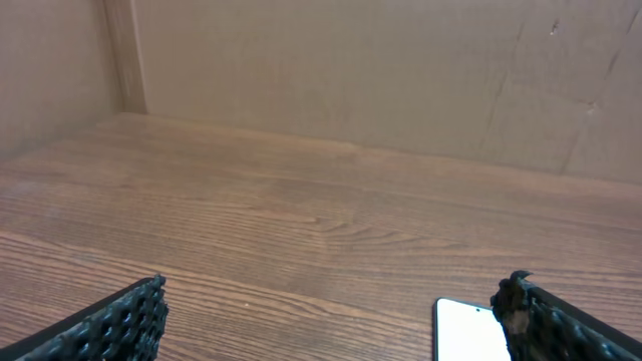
spatial distance point [549, 309] to point [270, 252] (inches) = 12
point [383, 253] camera distance (inches) = 14
range to point [549, 309] (inches) = 3
Euclidean distance point [383, 253] to point [229, 64] (inches) = 18
point [101, 206] or point [543, 164] nearer camera = point [101, 206]
estimated depth of point [310, 317] (inches) = 11
point [270, 252] camera depth (inches) = 14
